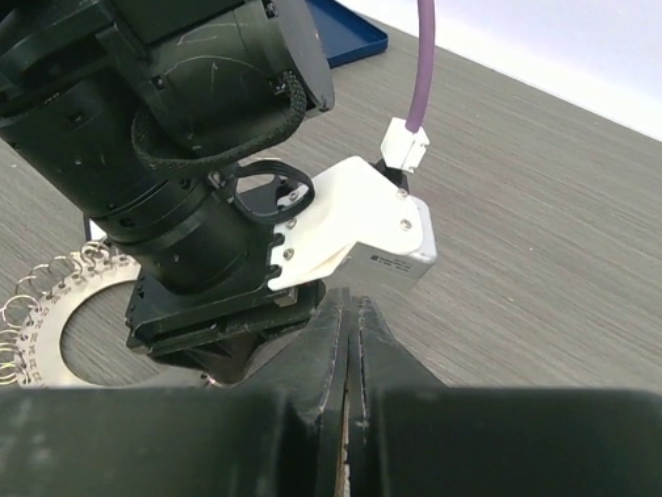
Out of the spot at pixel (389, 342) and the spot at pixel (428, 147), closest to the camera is the spot at pixel (389, 342).
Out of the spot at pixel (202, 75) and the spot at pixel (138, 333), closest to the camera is the spot at pixel (202, 75).
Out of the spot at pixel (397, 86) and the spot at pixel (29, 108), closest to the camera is the spot at pixel (29, 108).
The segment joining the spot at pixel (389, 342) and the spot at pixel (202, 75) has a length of 11.0 centimeters.
